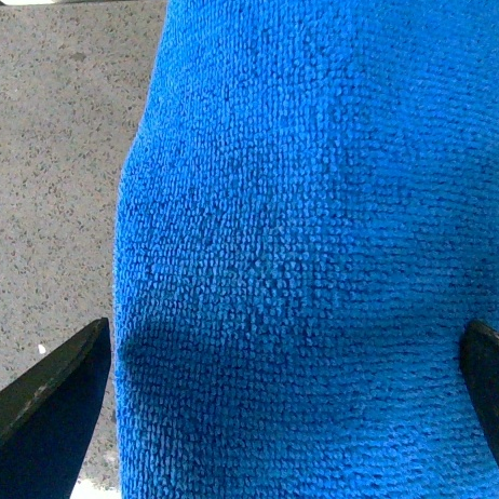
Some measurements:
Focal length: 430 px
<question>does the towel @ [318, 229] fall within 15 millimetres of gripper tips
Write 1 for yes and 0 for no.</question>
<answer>0</answer>
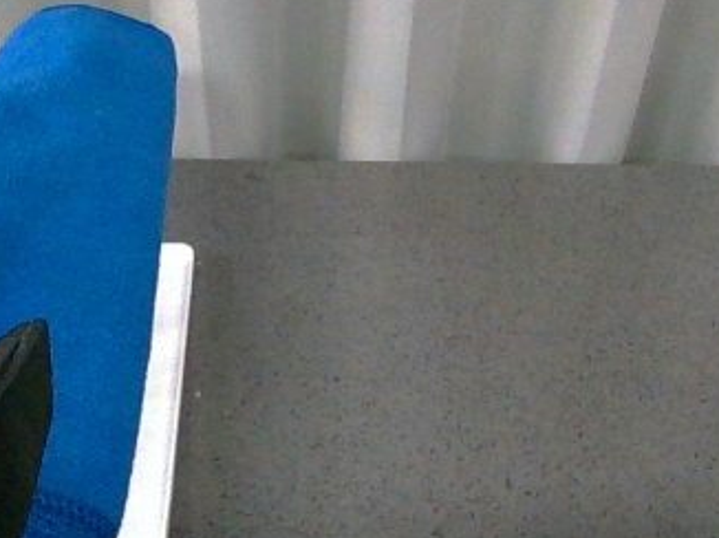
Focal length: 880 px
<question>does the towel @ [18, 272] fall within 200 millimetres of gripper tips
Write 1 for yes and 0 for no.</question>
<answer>0</answer>
